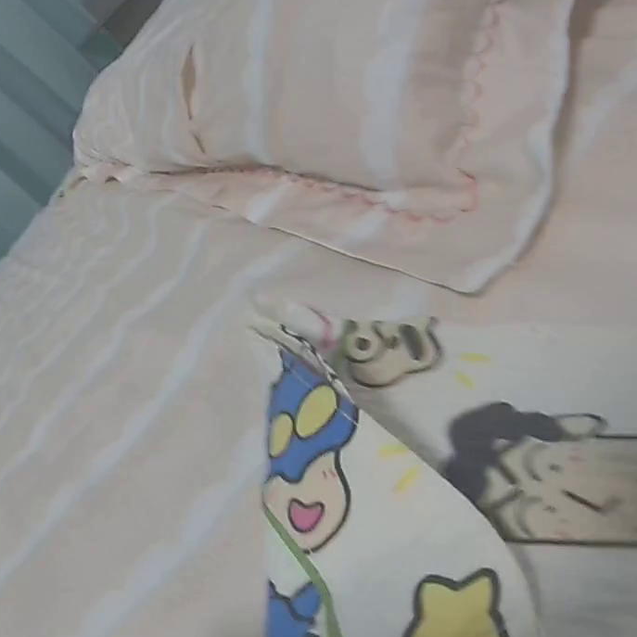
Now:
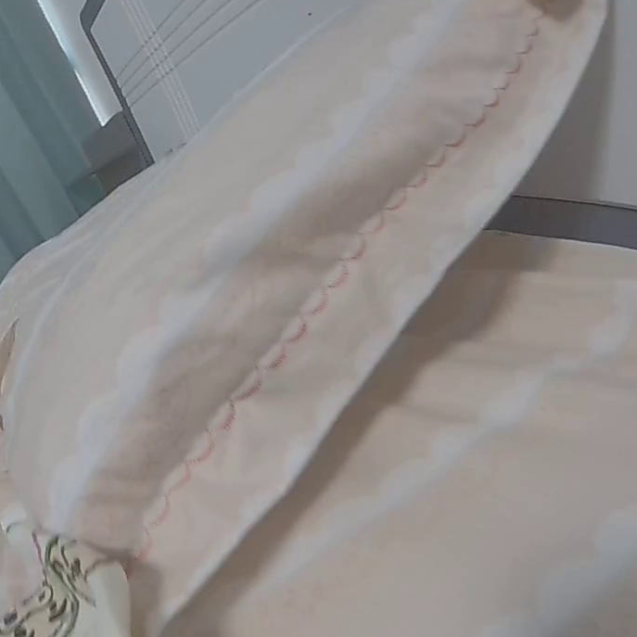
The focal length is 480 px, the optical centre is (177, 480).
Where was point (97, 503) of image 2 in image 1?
[422, 83]
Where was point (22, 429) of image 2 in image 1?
[287, 76]
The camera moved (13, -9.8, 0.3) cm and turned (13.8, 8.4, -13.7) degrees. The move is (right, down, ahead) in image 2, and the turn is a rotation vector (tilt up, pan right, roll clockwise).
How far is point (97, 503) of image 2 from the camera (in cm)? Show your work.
Match in image 1: (422, 83)
Lens distortion: too large to triangulate
Estimated depth ≈ 17.8 cm
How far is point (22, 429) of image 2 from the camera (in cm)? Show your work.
Match in image 1: (287, 76)
Lens distortion: too large to triangulate
Estimated depth ≈ 21.7 cm
